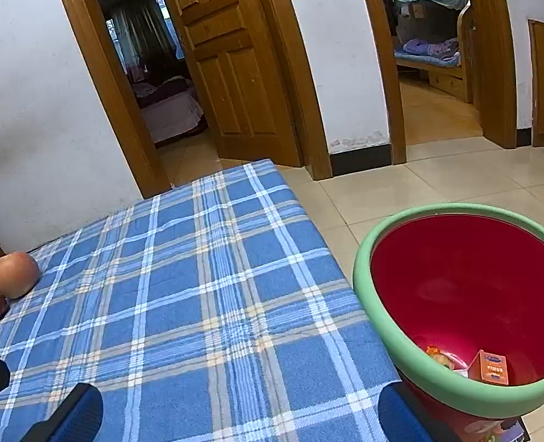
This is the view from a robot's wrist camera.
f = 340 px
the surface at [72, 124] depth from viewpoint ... 143.4 centimeters
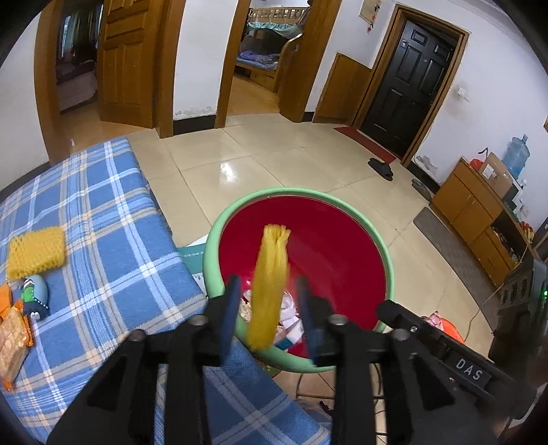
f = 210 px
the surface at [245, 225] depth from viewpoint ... 28.5 centimeters
